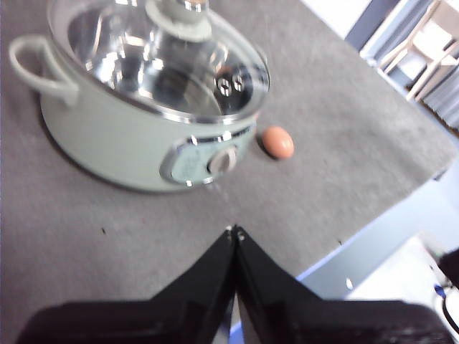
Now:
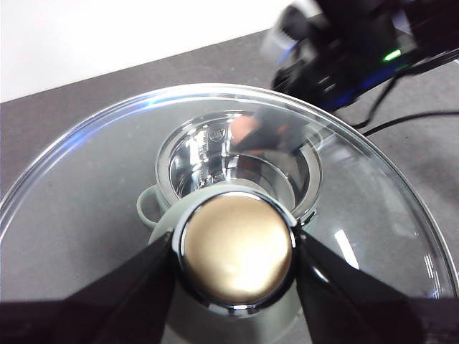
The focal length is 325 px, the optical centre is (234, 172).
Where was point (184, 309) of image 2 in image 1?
moved
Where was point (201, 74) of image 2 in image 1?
out of view
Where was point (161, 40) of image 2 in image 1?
out of view
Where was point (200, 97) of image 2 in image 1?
out of view
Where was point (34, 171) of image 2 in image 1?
out of view
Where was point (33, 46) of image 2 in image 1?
out of view
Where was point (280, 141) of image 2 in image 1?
out of view
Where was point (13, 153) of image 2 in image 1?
out of view
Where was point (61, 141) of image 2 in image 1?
out of view
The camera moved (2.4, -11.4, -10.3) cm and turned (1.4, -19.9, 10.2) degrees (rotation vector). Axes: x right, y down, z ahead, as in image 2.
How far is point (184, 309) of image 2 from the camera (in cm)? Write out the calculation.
Same point in image 1: it moved, so can't triangulate
Depth: about 11.8 cm
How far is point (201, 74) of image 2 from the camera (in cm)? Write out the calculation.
Same point in image 1: out of view, so can't triangulate
Depth: about 83.9 cm
